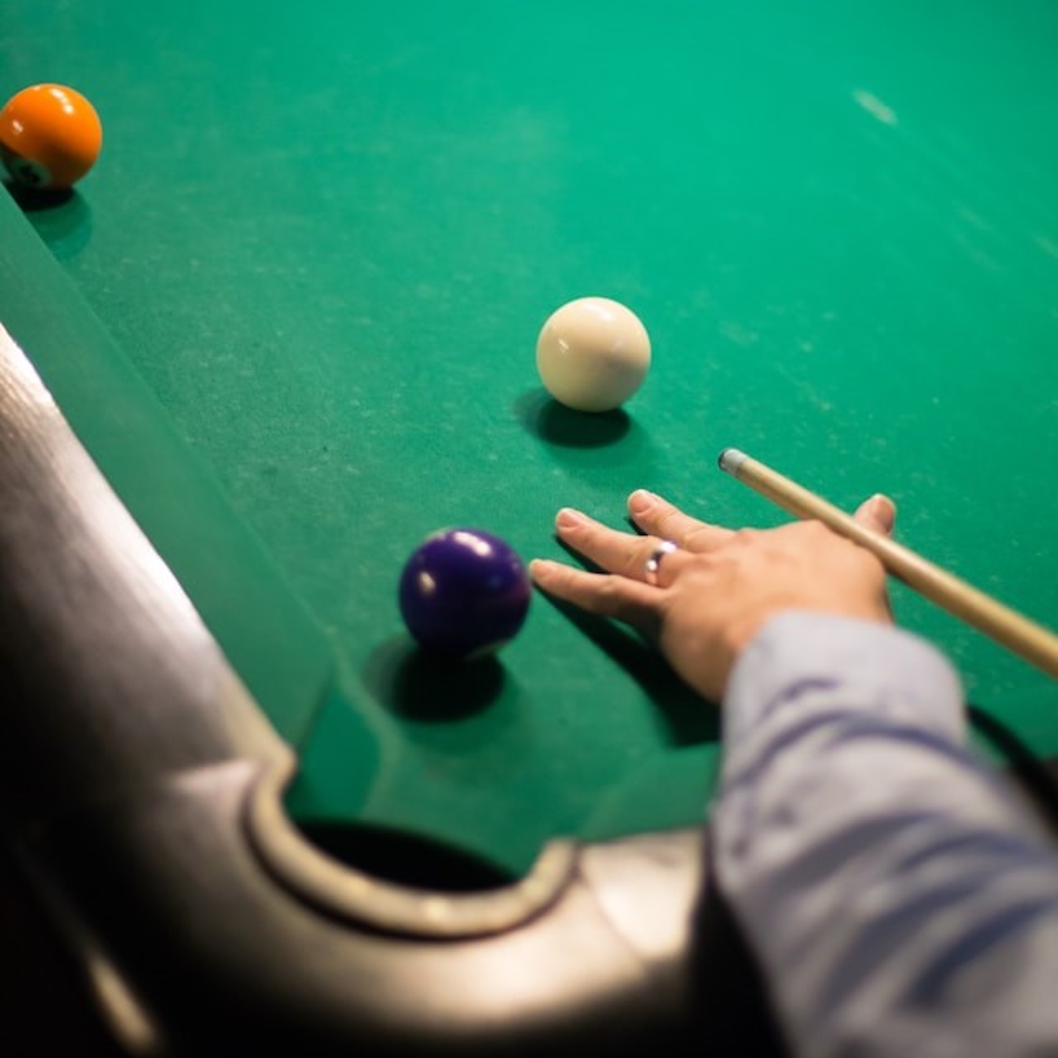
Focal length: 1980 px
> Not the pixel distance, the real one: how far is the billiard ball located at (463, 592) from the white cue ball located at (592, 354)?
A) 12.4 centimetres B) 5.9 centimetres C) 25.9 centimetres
C
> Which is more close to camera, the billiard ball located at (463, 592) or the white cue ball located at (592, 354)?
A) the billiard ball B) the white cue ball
A
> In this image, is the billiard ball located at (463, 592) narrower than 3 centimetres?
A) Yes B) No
B
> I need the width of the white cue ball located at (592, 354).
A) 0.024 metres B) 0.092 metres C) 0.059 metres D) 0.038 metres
C
